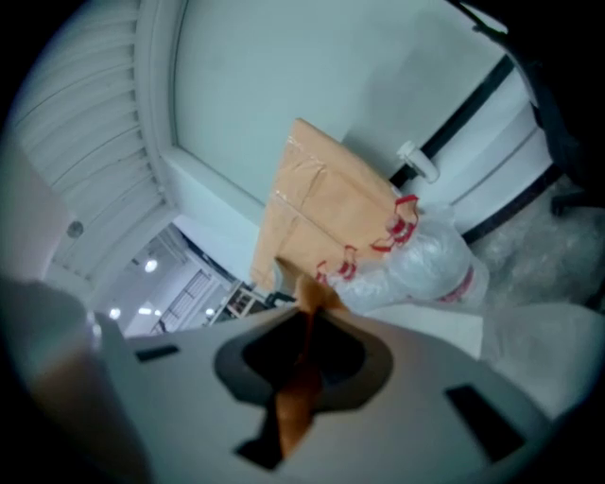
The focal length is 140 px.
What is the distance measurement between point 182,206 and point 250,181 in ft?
5.044

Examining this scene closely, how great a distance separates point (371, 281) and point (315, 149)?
21.31 inches

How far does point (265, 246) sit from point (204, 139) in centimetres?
113.8

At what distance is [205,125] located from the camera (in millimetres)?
861

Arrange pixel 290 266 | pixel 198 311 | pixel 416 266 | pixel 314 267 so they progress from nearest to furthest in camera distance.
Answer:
pixel 416 266 < pixel 314 267 < pixel 290 266 < pixel 198 311

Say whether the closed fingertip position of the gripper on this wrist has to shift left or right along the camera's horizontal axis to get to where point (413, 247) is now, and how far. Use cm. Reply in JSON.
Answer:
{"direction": "right", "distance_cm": 31.7}

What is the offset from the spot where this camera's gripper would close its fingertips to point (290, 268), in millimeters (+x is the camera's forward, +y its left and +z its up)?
(1154, 131, -233)

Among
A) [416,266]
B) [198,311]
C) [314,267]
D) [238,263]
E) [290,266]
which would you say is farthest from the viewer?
[198,311]

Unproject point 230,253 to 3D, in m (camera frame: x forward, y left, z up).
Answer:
(1.975, 1.134, -0.248)

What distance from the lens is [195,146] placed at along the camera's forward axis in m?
1.074

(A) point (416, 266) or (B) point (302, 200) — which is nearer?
(A) point (416, 266)

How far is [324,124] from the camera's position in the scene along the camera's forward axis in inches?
24.03

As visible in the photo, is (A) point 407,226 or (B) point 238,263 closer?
(A) point 407,226

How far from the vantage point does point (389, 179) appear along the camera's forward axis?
69.9 cm

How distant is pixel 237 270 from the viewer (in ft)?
8.021

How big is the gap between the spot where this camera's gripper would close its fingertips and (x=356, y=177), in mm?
534

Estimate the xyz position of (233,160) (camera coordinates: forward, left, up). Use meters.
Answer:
(1.023, 0.597, 0.639)

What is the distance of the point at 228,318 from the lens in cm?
189.0

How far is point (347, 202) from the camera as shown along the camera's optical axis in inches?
23.74

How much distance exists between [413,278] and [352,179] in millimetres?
414

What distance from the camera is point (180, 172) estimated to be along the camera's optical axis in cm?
113.6

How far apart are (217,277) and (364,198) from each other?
6916 mm

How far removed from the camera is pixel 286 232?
0.935m

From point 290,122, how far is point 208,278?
7717mm

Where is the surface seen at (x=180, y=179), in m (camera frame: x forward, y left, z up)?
(1.231, 1.422, 0.658)

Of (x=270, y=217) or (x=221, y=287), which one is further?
(x=221, y=287)

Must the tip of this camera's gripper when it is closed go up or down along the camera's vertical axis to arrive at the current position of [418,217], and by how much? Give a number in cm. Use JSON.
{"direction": "up", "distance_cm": 11.1}
